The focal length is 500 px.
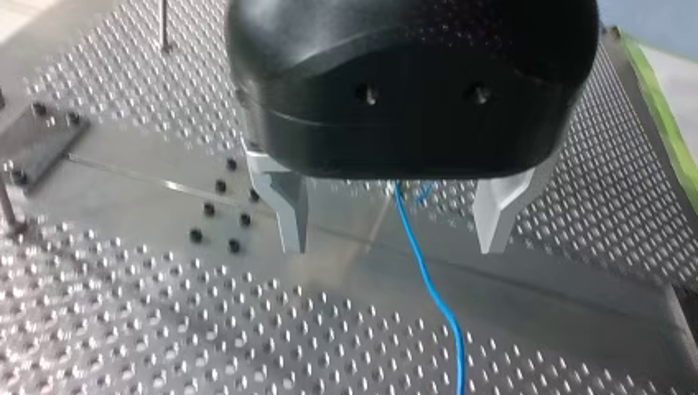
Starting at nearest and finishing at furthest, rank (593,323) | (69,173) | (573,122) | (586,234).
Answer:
(69,173), (593,323), (586,234), (573,122)

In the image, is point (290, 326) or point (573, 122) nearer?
point (290, 326)

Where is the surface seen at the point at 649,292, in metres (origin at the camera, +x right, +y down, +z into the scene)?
(0.289, 0.082, 0.491)

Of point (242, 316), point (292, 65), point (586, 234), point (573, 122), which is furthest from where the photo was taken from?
point (573, 122)

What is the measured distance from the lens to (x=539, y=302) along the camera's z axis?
44.6 cm

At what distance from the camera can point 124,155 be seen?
43.7 centimetres

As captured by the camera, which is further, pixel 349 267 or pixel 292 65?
pixel 349 267

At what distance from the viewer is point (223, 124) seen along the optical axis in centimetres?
49.8

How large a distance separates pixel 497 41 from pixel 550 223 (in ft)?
1.61

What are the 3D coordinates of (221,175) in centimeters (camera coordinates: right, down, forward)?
(-11.9, -3.0, 45.2)

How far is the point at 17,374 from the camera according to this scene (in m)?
0.30

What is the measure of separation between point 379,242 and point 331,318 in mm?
93

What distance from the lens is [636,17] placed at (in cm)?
98.6

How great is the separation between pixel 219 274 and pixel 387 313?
13.4 centimetres

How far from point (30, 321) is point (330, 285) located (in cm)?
20.4

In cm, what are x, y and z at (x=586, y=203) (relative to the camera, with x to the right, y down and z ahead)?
(26.3, -0.6, 56.5)

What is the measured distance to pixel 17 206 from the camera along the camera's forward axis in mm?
376

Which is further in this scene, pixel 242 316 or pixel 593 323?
pixel 593 323

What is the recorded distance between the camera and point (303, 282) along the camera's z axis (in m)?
0.40

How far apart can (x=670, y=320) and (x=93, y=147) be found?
54.8cm

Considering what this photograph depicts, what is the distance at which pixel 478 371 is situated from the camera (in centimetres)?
38.1

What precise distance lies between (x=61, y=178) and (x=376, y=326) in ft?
0.91

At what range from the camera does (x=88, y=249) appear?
0.37 meters
